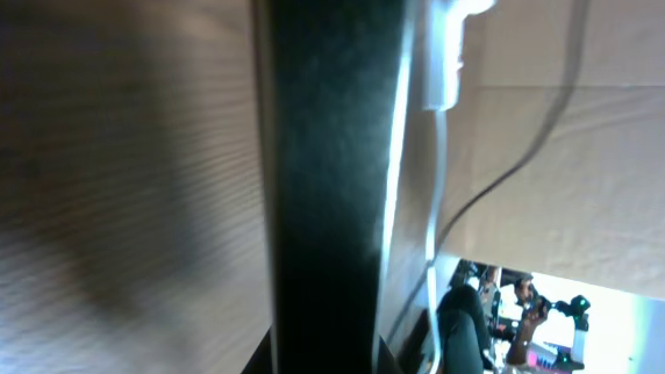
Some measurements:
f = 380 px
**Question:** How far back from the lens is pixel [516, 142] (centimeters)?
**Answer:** 81.3 centimeters

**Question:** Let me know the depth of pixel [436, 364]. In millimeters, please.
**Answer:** 559 millimeters

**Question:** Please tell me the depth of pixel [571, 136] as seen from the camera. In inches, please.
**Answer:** 30.0 inches

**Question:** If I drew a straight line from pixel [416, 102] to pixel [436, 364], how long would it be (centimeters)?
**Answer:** 38.9 centimeters

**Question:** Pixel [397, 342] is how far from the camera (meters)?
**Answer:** 0.468 meters

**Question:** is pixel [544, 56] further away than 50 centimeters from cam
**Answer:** yes

